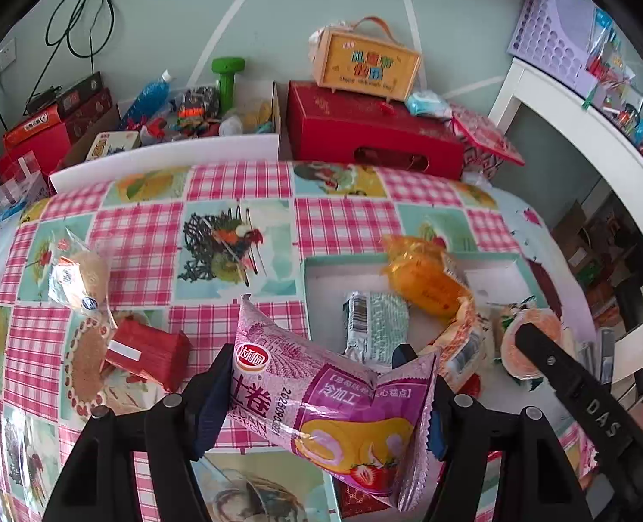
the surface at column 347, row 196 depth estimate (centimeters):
31.2
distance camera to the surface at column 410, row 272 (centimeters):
20.2
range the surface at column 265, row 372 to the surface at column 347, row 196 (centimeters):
25.8
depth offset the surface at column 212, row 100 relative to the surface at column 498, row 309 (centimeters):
22.1
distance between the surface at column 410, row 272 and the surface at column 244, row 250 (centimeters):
15.5
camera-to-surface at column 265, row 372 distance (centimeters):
8.8
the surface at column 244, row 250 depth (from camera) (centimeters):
25.3
